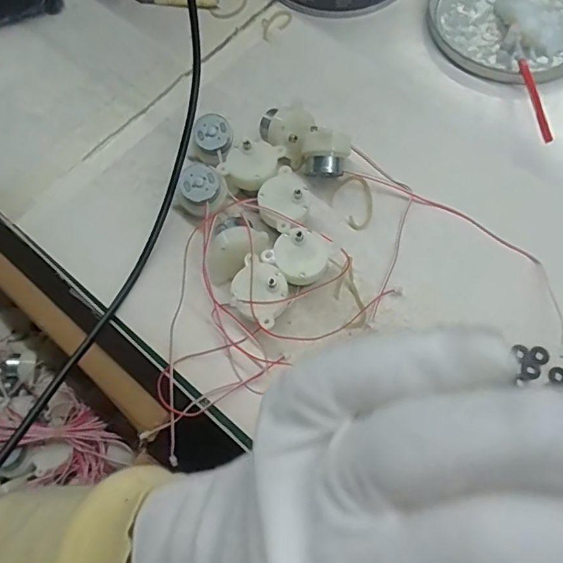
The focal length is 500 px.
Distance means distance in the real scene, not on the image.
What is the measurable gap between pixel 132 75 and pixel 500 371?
361 millimetres

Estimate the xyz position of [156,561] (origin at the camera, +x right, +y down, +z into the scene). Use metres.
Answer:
(-0.042, 0.094, 0.171)

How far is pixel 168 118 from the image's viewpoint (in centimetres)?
36.9

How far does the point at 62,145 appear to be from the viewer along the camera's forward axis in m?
0.362

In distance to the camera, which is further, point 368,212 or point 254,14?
point 254,14

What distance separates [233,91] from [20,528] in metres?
0.296

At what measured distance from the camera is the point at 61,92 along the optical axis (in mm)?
380

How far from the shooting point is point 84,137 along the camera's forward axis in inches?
14.26

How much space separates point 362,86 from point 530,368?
226mm

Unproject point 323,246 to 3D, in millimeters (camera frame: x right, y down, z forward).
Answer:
(25, -20, 293)

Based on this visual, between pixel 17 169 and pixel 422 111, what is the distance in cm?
29.1

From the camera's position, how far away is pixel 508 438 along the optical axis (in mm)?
104

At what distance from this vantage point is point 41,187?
1.157 feet

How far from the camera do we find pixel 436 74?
366mm

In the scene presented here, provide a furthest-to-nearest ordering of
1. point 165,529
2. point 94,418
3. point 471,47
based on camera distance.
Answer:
point 94,418 → point 471,47 → point 165,529

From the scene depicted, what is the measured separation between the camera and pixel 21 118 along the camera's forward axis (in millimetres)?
375

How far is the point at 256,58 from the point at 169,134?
3.63 inches

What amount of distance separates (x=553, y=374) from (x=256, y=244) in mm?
183

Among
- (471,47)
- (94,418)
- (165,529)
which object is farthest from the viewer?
(94,418)

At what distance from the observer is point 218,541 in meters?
0.159

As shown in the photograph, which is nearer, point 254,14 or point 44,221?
point 44,221

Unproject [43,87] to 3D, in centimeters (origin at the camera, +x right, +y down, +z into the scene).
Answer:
(-17.9, -14.6, 38.5)

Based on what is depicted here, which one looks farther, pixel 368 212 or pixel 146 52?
pixel 146 52
